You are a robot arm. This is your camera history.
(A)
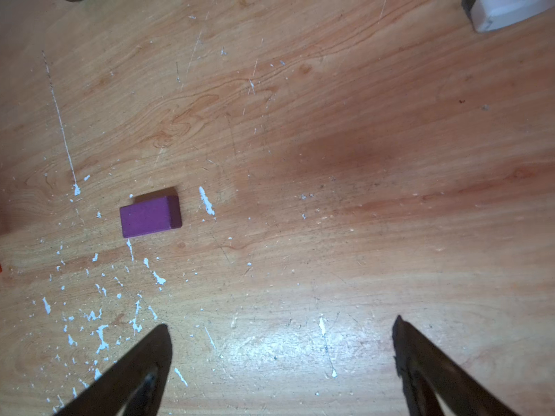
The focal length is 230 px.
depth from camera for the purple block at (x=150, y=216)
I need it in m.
It's about 0.221 m away.
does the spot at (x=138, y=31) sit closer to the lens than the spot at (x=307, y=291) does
no
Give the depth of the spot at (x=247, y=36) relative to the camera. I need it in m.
The camera is 0.202 m from the spot at (x=247, y=36).
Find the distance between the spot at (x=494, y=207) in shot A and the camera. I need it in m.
The spot at (x=494, y=207) in shot A sits about 0.146 m away.
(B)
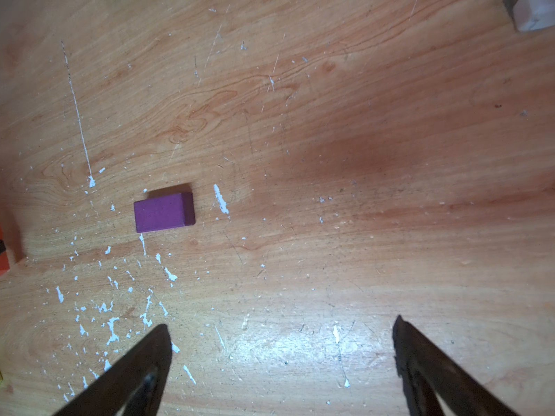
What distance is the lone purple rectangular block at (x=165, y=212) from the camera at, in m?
Roughly 0.218 m from the viewpoint.
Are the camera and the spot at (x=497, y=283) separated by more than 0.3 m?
no
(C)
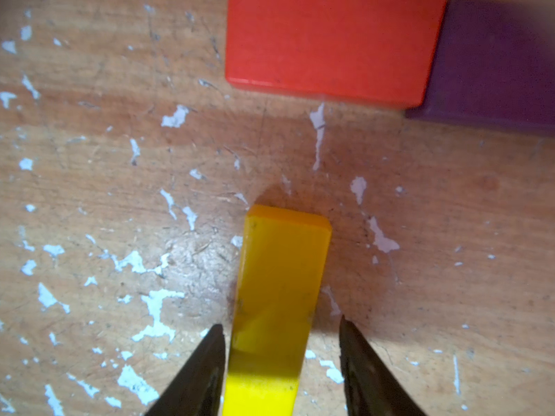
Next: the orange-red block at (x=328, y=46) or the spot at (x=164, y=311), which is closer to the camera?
Looks like the orange-red block at (x=328, y=46).
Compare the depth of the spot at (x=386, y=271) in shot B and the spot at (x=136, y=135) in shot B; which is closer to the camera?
That's the spot at (x=386, y=271) in shot B.
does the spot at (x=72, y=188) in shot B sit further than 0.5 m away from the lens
no
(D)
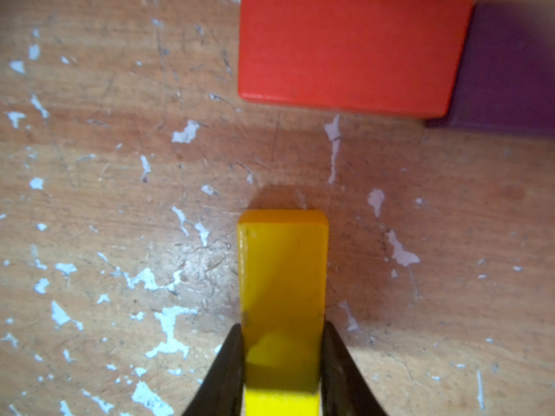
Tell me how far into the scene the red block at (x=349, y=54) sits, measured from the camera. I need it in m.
Somewhere near 0.061 m.
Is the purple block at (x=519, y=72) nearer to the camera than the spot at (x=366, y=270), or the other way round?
Should be the purple block at (x=519, y=72).
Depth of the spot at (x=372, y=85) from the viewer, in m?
I'd say 0.063 m.
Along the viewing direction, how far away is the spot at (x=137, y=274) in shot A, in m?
I'd estimate 0.245 m.
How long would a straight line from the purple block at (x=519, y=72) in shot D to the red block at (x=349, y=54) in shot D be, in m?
About 0.045 m, straight-line.
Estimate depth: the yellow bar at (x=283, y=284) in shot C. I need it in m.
Roughly 0.081 m.
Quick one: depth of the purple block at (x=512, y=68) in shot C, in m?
0.063 m.
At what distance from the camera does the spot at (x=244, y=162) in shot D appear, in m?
Around 0.084 m.
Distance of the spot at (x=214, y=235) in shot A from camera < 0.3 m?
yes
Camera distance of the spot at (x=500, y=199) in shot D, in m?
It's roughly 0.081 m from the lens.
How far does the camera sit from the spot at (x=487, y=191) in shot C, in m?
0.085 m, roughly.
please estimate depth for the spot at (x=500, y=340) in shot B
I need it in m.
Approximately 0.141 m.
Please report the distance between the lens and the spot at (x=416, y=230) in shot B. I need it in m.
Looks like 0.157 m.
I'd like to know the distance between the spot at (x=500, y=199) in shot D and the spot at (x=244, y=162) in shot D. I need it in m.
About 0.092 m, straight-line.
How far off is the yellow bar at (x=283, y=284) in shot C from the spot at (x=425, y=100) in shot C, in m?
0.070 m or so.
